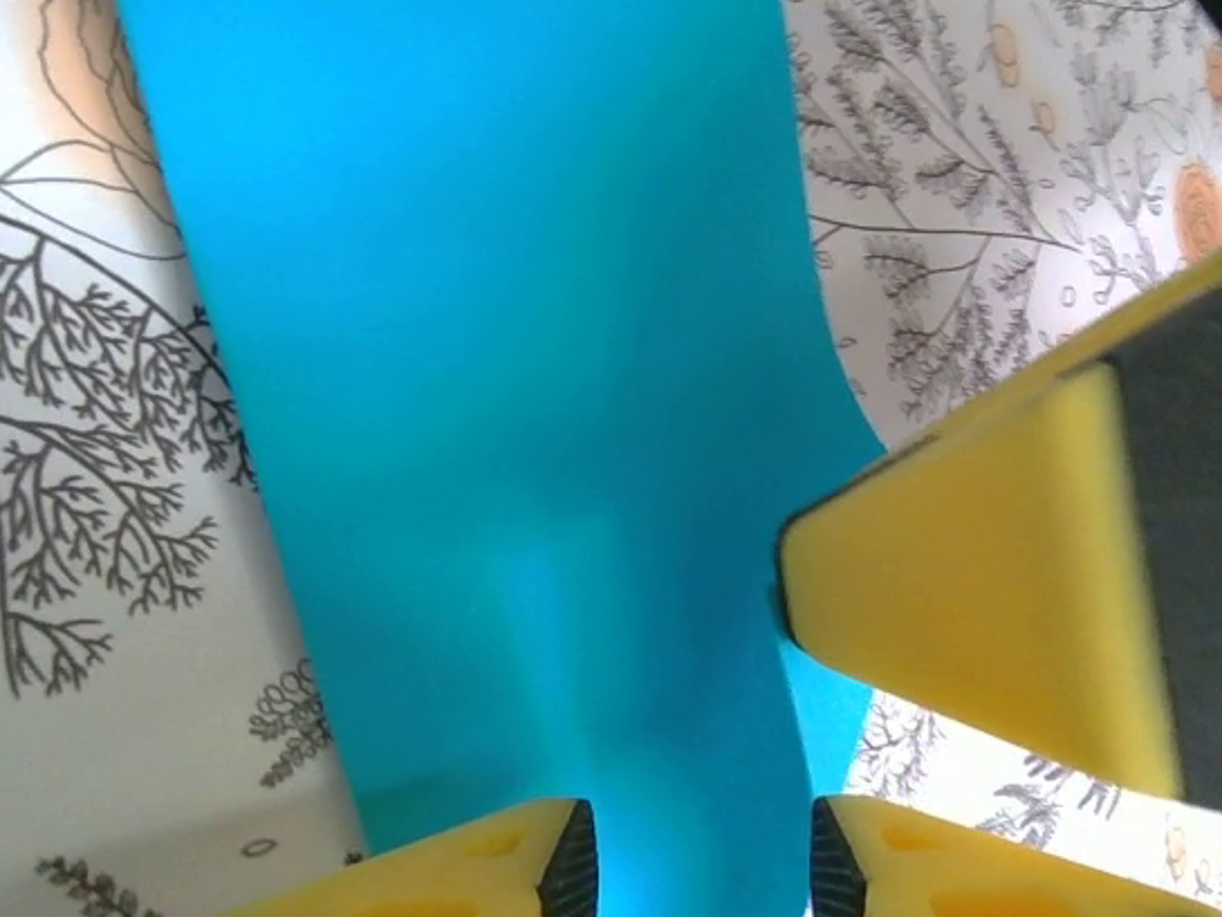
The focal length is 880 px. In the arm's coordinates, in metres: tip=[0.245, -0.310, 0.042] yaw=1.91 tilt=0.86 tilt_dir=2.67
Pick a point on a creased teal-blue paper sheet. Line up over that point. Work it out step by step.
Creased teal-blue paper sheet: at (492, 211)
Where the gripper would land: (560, 790)
Error right in the picture: about -0.014 m
Error up in the picture: about 0.074 m
Picture right, in the arm's axes = (cos(yaw), sin(yaw)) = (cos(1.91), sin(1.91)) = (-0.333, 0.943)
Picture up, in the arm's axes = (-sin(yaw), cos(yaw)) = (-0.943, -0.333)
Move = error right * picture right + error up * picture up = -0.014 * (-0.333, 0.943) + 0.074 * (-0.943, -0.333) = (-0.065, -0.038) m
New position = tip + move = (0.245, -0.310) + (-0.065, -0.038) = (0.180, -0.348) m
Length of the move = sqrt((-0.065)^2 + (-0.038)^2) = 0.075 m
Lined up to begin with (within 0.02 m)? 0.075 >= 0.02, so no
